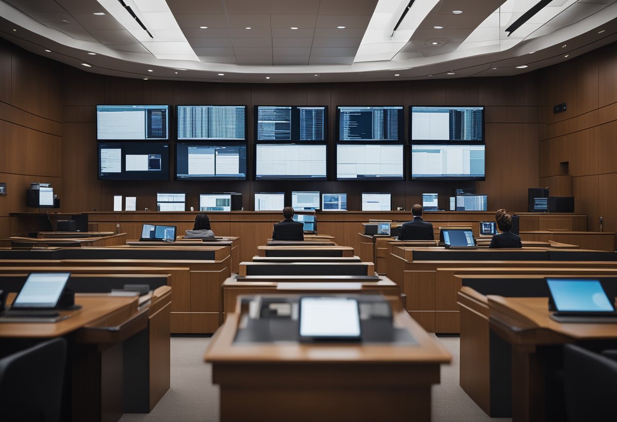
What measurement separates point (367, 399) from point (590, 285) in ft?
4.25

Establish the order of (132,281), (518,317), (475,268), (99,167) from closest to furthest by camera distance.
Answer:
(518,317)
(132,281)
(475,268)
(99,167)

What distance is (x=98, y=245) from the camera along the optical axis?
22.7 feet

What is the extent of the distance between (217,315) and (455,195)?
6.99 metres

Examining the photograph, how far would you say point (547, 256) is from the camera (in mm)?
4738

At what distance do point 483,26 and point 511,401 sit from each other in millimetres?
7367

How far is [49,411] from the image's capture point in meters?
1.90

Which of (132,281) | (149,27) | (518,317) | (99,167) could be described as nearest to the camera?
(518,317)

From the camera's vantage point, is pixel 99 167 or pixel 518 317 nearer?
pixel 518 317

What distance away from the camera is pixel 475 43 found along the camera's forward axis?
354 inches

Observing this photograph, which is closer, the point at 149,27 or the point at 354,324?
the point at 354,324

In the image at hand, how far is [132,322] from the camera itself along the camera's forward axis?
2.54m

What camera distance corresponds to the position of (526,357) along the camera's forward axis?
7.59 ft

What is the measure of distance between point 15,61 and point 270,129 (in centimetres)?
467

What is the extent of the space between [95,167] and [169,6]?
478 centimetres

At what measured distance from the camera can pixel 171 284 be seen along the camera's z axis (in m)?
4.44

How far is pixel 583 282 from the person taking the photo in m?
2.38

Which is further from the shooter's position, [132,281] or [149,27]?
[149,27]

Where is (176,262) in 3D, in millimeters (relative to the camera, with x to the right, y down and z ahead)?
(-1220, 475, 4602)

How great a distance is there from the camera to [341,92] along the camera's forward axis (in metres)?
10.7

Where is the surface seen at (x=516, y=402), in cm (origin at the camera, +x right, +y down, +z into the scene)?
(103, 95, 246)

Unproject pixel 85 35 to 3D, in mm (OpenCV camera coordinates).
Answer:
(-3733, -2943, 8344)

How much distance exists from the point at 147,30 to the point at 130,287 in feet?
21.3
